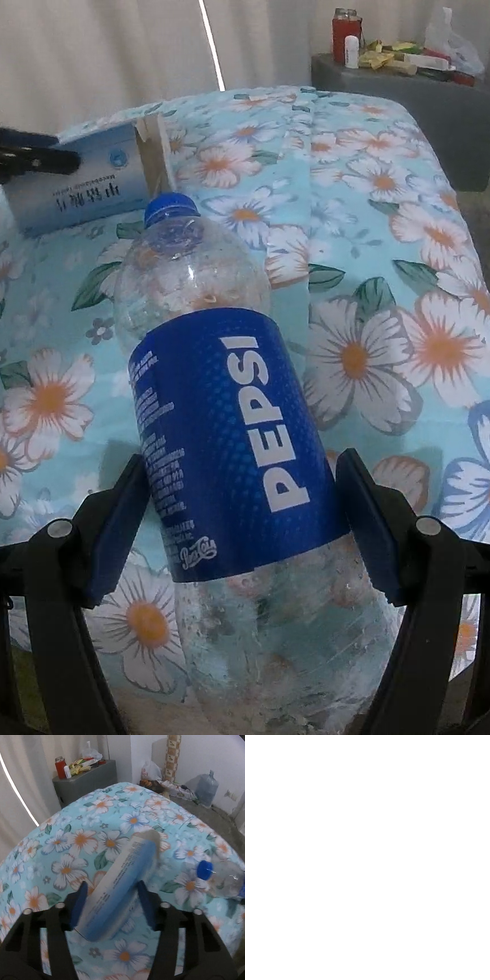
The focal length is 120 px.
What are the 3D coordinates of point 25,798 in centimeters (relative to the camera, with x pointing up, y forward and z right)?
(41.0, 50.7, -66.5)

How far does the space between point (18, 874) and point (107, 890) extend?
0.229m

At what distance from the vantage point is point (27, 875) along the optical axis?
179 millimetres

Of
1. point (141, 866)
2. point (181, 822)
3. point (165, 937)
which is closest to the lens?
point (165, 937)

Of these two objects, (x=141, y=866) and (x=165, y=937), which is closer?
(x=165, y=937)

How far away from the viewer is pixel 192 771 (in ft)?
3.085

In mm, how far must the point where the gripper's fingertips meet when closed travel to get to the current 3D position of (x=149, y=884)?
69

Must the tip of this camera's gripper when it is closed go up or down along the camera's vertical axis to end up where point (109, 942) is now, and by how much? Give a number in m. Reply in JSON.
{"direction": "down", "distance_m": 0.089}

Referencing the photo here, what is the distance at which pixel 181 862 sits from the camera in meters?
0.189

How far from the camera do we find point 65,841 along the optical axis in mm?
215

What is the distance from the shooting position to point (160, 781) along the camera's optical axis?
3.561 ft

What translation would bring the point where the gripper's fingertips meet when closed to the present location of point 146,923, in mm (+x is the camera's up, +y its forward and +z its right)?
(-63, 13, 47)

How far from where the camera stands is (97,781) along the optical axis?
30.18 inches

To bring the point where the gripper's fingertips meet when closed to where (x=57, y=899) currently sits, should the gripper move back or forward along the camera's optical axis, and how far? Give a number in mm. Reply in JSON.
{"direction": "forward", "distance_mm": 29}

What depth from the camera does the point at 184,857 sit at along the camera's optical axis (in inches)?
7.66

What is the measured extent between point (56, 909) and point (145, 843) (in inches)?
4.44

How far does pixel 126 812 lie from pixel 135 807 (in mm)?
34

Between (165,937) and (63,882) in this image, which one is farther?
(63,882)

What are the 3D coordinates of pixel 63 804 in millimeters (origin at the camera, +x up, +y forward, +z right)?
(461, 822, -497)

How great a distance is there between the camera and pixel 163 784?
1.052m

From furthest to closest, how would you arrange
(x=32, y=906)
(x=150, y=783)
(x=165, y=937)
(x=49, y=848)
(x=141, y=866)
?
(x=150, y=783) > (x=49, y=848) > (x=32, y=906) > (x=141, y=866) > (x=165, y=937)

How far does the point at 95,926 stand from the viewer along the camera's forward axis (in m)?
0.087

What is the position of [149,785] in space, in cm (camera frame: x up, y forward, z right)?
(74.1, 101.2, 29.2)

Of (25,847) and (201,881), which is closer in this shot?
(201,881)

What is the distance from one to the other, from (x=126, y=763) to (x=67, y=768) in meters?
0.637

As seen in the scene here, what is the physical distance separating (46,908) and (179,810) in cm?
38.5

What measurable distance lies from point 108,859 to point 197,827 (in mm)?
237
